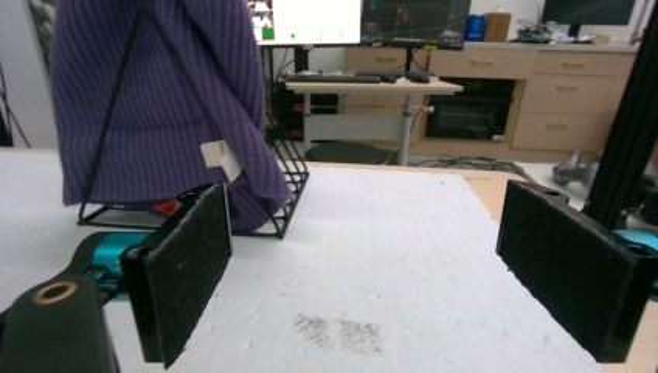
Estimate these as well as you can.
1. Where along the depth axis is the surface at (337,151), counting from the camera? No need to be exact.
approximately 1.32 metres
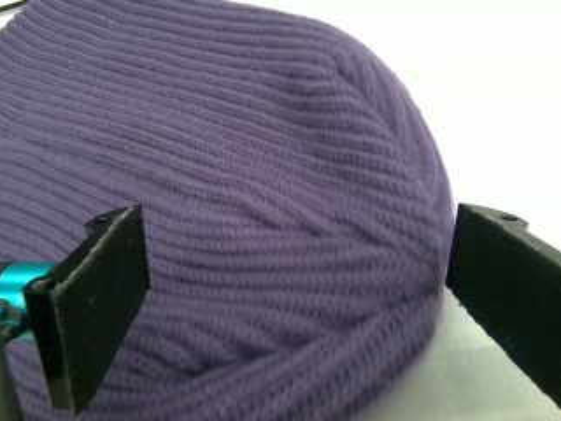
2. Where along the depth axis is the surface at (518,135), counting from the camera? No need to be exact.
approximately 0.14 metres
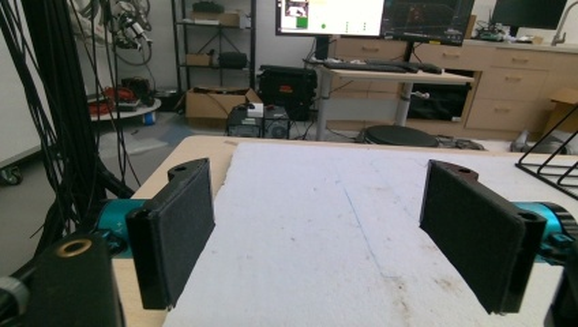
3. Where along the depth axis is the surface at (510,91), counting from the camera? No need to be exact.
approximately 2.64 metres
